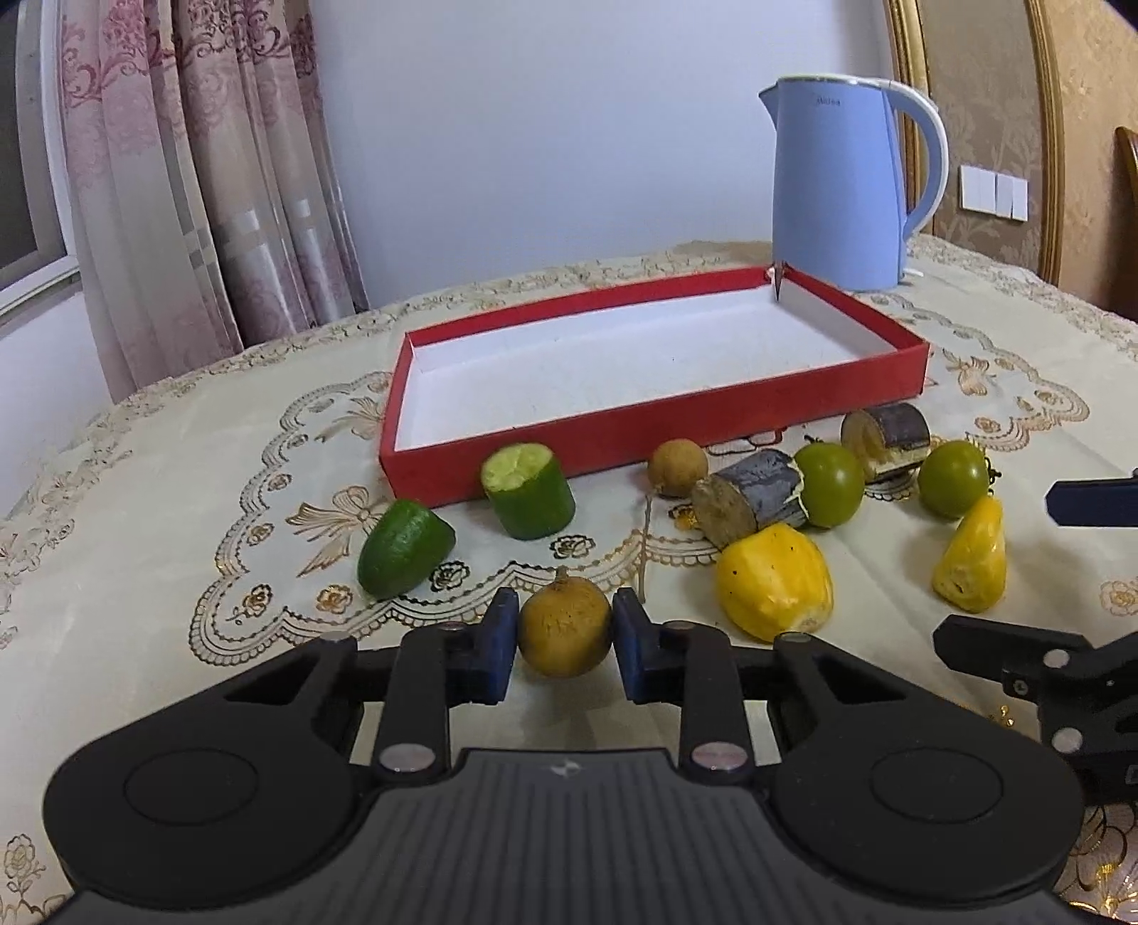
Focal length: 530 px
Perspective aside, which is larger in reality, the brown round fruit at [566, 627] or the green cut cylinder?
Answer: green cut cylinder
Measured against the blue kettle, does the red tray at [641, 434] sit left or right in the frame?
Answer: left
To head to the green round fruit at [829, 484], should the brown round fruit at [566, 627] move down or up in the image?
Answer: up
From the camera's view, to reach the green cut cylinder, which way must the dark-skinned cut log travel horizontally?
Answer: left
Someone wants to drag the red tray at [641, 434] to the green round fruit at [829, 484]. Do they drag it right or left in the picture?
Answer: right
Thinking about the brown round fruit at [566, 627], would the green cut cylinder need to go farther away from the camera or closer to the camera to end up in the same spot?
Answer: closer
